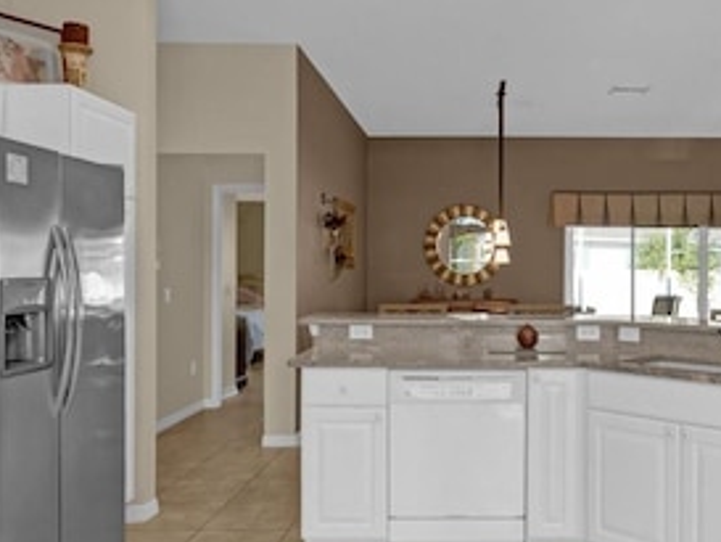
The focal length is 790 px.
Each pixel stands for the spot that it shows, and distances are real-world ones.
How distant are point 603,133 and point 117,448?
646cm

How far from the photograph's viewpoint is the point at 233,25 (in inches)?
203

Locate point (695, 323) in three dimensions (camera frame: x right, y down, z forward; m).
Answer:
(1.54, 0.24, 3.40)

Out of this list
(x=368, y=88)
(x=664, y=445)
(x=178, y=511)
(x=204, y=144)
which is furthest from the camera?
(x=368, y=88)

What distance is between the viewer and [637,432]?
3.04 m

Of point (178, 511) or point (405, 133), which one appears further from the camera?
point (405, 133)

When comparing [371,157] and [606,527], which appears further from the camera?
[371,157]

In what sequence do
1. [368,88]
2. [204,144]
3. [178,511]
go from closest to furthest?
[178,511]
[204,144]
[368,88]

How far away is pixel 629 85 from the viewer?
6.28 metres

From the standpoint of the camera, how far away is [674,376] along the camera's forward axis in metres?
2.89

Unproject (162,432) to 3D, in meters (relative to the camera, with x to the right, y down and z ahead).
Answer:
(-1.50, 1.27, 6.44)

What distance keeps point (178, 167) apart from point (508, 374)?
461cm

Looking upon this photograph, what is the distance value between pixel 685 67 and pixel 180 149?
12.3ft

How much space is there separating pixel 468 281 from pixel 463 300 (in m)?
0.23

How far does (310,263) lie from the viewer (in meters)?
5.86

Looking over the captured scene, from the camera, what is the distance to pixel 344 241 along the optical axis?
7088mm

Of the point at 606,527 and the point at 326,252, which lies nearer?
the point at 606,527

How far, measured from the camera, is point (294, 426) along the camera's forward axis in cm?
577

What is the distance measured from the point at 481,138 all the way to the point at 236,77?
3.64 m

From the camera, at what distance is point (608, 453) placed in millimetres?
3179

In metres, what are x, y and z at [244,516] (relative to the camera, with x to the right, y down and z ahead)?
(-0.57, 1.28, 4.20)

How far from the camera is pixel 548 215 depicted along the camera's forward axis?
8.51m

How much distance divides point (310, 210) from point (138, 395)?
219cm
